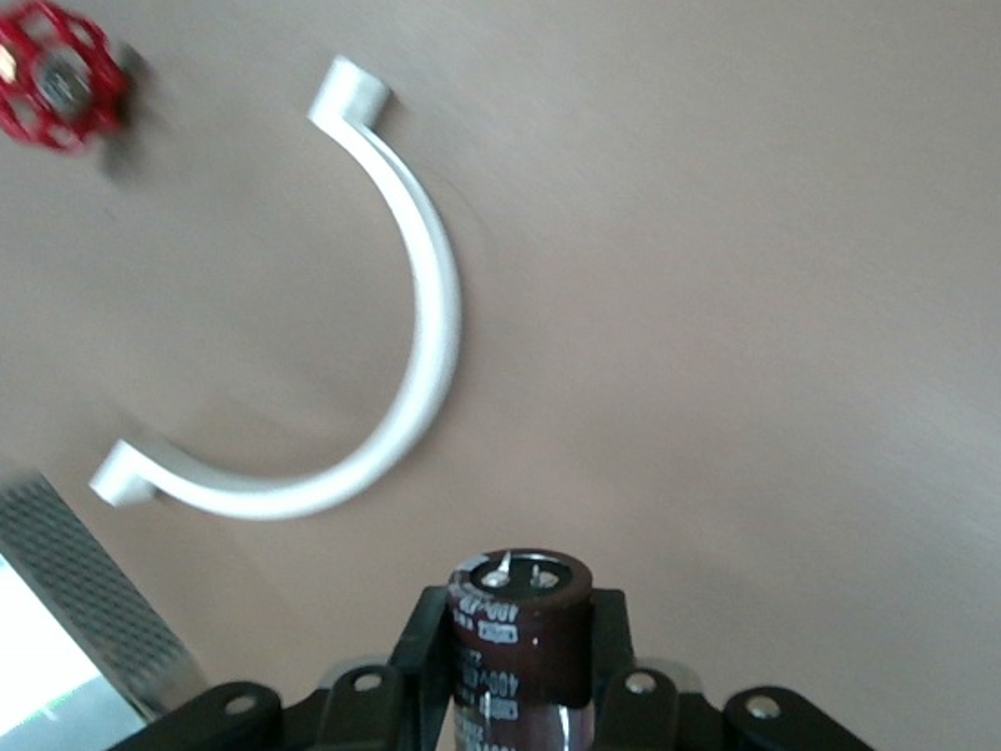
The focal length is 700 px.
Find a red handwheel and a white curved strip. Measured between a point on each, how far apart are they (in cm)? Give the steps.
Red handwheel: pixel (55, 89), depth ~ 24.8 cm
White curved strip: pixel (143, 469), depth ~ 27.7 cm
Offset across the image ~ 14.0 cm
Depth offset = 27.7 - 24.8 = 2.9 cm
Distance = sqrt(offset across the image**2 + depth offset**2) = sqrt(14.0**2 + 2.9**2) = 14.3 cm
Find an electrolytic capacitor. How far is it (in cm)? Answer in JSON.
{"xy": [520, 601], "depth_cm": 13.1}
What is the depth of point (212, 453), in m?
0.298
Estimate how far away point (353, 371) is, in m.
0.285
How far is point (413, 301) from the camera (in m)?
0.278
